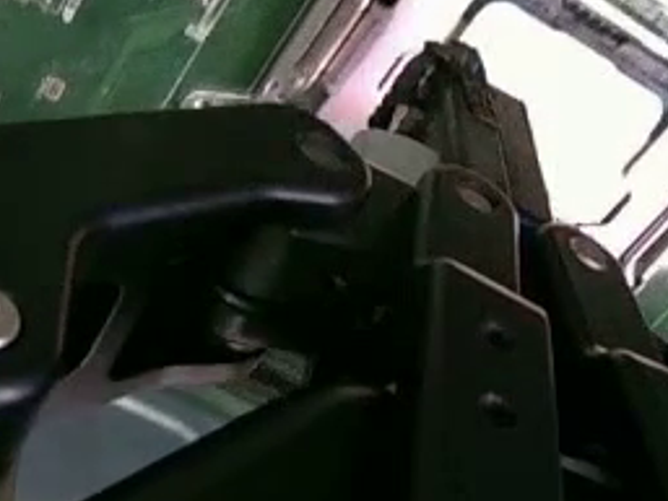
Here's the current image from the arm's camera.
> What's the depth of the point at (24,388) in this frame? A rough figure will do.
about 7 centimeters
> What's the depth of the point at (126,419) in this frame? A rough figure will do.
about 22 centimeters
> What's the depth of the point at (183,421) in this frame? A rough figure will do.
about 23 centimeters
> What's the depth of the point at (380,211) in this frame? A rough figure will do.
about 12 centimeters
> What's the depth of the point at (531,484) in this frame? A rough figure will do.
about 8 centimeters
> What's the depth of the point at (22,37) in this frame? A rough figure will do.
about 18 centimeters
